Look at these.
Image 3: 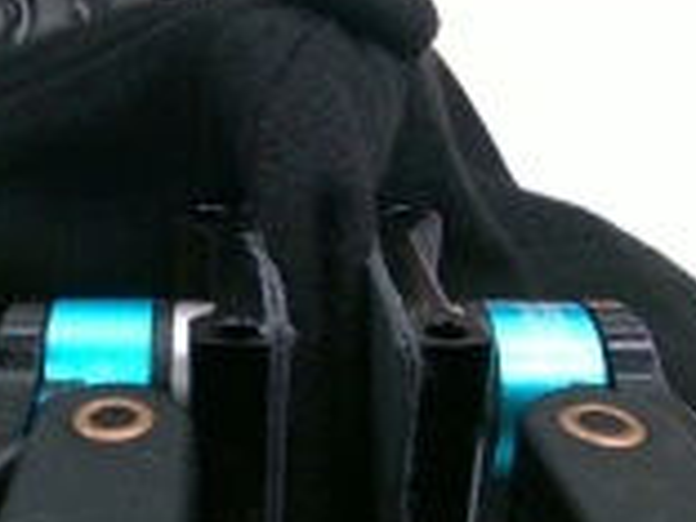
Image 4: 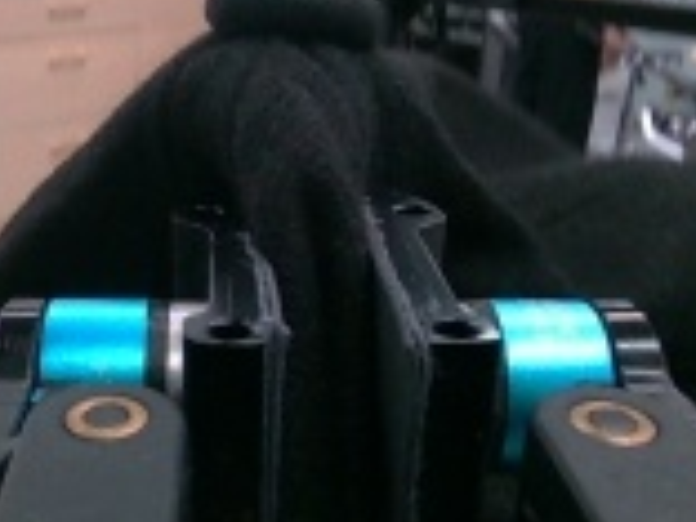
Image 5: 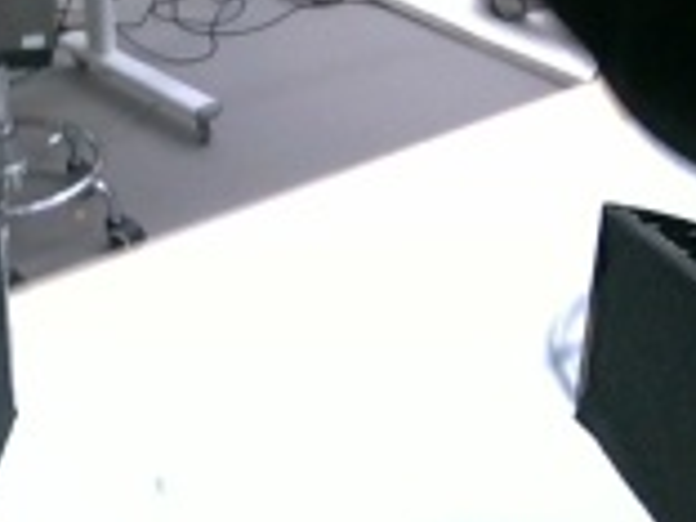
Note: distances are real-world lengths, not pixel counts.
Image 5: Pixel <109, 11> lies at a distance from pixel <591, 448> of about 180.3 cm.
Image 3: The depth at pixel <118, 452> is 6.6 cm.
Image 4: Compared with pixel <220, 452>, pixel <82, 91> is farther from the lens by 287.9 cm.
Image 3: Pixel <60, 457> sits 6.5 cm from the camera.
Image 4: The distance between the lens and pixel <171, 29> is 320.0 cm.
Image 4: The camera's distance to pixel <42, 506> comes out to 6.0 cm.
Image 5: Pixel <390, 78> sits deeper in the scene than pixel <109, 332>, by 172.5 cm.
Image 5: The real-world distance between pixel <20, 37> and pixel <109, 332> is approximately 186.5 cm.
